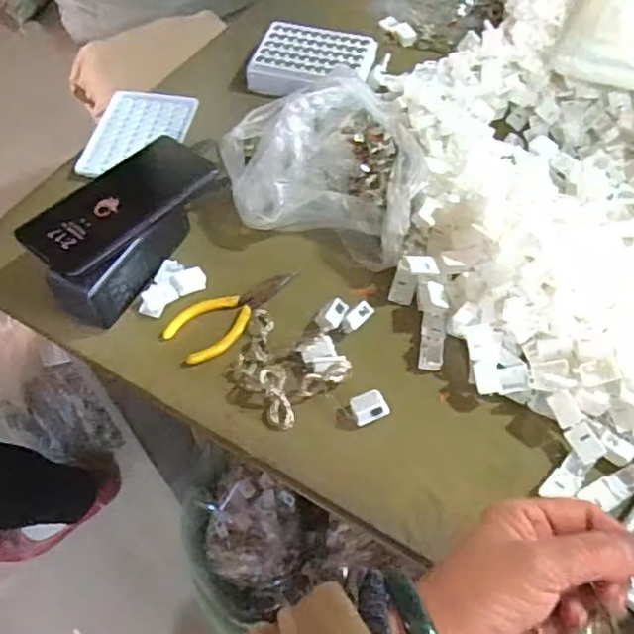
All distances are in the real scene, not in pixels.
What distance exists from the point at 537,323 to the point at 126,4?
1.740 metres

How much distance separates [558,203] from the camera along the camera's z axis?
1.694 feet

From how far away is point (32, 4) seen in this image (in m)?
1.908

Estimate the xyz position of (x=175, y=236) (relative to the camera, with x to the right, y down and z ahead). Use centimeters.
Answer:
(-12.5, -7.1, 53.6)

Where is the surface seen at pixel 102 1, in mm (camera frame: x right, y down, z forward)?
(-608, -894, 1720)

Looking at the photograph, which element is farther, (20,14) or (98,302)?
(20,14)

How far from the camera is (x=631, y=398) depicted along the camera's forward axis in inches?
17.46

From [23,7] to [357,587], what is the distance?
2.145 meters

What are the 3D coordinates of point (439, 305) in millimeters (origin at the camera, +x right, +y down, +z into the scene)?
(100, -9, 497)

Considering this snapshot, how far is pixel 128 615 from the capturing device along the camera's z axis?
3.382 feet

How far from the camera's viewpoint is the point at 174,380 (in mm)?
489

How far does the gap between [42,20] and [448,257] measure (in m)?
1.957

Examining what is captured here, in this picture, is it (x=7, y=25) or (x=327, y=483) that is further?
(x=7, y=25)

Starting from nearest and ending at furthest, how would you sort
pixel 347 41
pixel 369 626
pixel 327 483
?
pixel 369 626, pixel 327 483, pixel 347 41

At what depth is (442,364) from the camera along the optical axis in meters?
0.495

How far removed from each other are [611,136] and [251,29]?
438mm

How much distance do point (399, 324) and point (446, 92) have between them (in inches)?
10.82

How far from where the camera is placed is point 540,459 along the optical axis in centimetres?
45.5

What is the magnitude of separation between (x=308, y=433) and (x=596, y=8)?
1.685 ft

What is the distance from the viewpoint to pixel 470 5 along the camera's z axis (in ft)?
2.375

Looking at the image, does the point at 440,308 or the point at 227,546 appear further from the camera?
the point at 227,546

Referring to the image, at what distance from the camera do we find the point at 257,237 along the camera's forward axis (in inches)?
22.27

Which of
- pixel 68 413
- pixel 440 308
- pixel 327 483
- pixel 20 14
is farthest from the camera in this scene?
pixel 20 14
